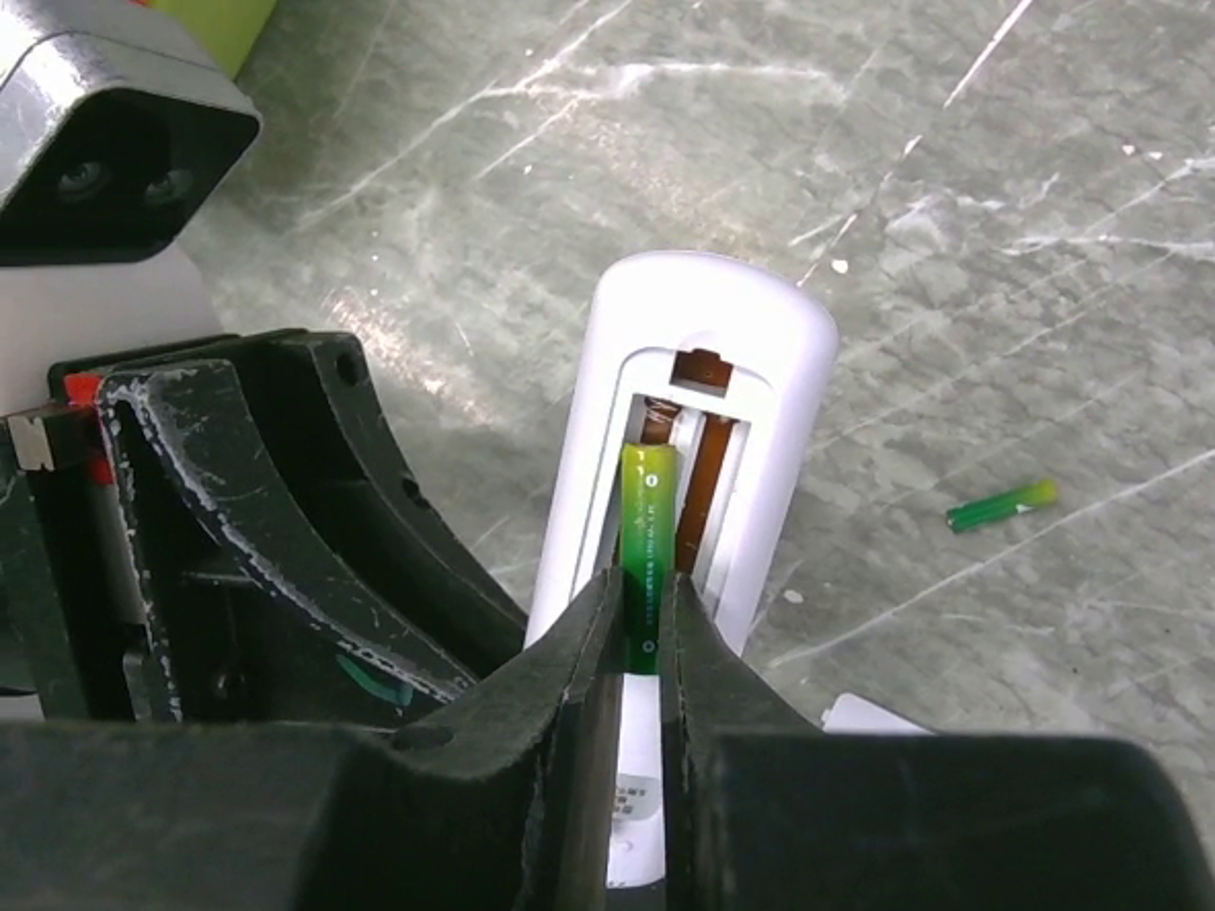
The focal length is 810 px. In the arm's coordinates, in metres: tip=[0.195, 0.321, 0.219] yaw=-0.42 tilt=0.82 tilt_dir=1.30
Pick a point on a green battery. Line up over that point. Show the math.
Green battery: at (649, 466)
Going straight down, the gripper lands at: (643, 587)
Gap right in the image ≈ 0.002 m
Gap up in the image ≈ 0.023 m
Image right, in the arm's axes = (cos(yaw), sin(yaw)) = (cos(-0.42), sin(-0.42)) = (0.913, -0.408)
Image up, in the arm's axes = (-sin(yaw), cos(yaw)) = (0.408, 0.913)
Move = gap right × image right + gap up × image up = 0.002 × (0.913, -0.408) + 0.023 × (0.408, 0.913) = (0.011, 0.020) m
Target = tip + move = (0.195, 0.321) + (0.011, 0.020) = (0.206, 0.341) m
Length of the move = √(0.011² + 0.020²) = 0.023 m
Already lined up (within 0.02 m)? 0.023 ≥ 0.02, so no
